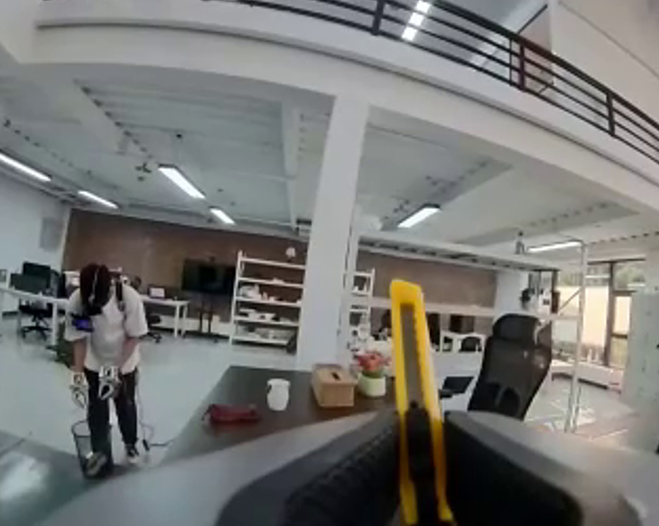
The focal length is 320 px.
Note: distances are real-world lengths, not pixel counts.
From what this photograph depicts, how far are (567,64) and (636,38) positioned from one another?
2.196 metres

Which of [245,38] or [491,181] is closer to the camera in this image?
[245,38]

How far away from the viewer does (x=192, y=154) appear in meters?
3.871

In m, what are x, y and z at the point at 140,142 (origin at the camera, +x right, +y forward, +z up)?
(-2.343, 3.687, 1.421)

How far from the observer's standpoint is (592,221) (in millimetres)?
3133

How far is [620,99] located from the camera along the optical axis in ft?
7.490

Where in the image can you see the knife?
[417, 411]

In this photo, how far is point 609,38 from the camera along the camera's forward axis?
2.549m

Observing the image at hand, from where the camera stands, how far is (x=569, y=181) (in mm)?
2122

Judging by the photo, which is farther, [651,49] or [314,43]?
[651,49]

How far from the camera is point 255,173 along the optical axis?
424.3 centimetres

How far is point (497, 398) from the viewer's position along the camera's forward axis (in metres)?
1.449

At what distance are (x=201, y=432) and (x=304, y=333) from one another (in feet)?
2.958

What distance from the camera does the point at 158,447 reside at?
95.24 inches

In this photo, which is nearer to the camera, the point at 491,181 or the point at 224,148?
the point at 491,181

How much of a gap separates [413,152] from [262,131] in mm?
1460

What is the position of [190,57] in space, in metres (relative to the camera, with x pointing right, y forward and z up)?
(-0.880, 1.732, 1.189)

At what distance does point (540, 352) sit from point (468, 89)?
5.580 feet
